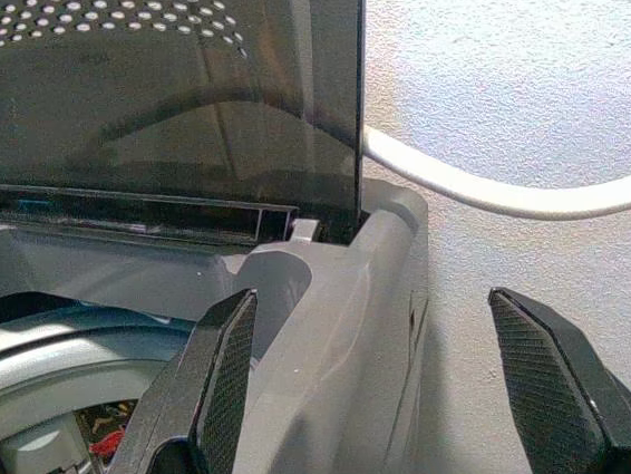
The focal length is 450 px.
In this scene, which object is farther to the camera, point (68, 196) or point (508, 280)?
point (508, 280)

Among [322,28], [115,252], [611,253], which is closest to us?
[322,28]

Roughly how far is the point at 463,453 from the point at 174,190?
0.473 meters

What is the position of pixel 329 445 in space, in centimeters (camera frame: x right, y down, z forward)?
(0.5, 7.2, 15.4)

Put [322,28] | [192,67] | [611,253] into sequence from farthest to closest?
[611,253] > [192,67] > [322,28]

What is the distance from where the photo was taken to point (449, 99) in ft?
1.345

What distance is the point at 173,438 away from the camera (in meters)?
0.067

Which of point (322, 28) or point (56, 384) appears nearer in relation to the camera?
point (322, 28)

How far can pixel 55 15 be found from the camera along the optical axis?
32.1cm

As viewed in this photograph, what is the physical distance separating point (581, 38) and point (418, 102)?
137 millimetres

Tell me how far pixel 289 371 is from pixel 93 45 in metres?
0.284

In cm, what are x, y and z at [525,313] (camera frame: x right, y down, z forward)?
(4.5, 1.6, 9.6)

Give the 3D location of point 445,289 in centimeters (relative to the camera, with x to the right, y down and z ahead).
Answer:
(13.8, 5.6, 47.6)

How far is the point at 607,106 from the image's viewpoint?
1.202ft

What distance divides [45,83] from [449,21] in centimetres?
33.4

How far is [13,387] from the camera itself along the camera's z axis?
434 mm

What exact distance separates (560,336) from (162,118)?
0.998 feet

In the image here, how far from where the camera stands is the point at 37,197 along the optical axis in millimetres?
384

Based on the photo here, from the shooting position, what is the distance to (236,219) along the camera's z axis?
12.09 inches

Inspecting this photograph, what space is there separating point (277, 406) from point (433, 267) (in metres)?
0.353

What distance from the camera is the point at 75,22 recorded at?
1.041 feet

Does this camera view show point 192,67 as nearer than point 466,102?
Yes

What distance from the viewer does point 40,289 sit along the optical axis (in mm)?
413
